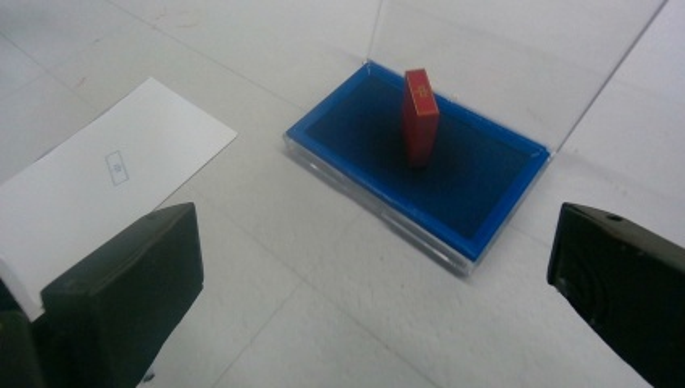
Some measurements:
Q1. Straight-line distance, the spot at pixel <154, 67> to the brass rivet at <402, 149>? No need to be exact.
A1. This image doesn't seem to have a brass rivet in it.

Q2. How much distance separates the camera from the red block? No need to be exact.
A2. The z-distance from the camera to the red block is 17 cm.

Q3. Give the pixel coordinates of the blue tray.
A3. <485, 219>

